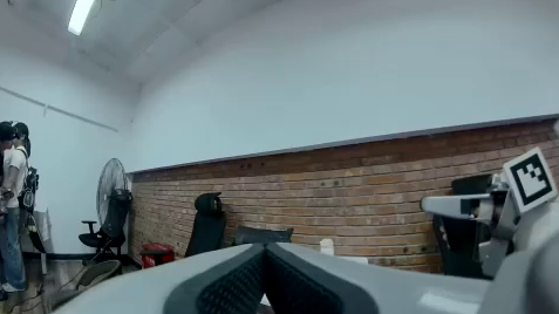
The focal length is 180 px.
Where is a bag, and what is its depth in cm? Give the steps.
Position in the image: (264, 237)
Edge pixels: (234, 235), (291, 235)
Span in pixels = 291 - 234 = 57 px
True span ≈ 29.6 cm
Distance = focal length · true span / span in pixels = 180 · 29.6 / 57 = 93.5 cm
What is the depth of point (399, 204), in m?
0.851
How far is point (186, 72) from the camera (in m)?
1.993
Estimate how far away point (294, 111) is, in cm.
113.9
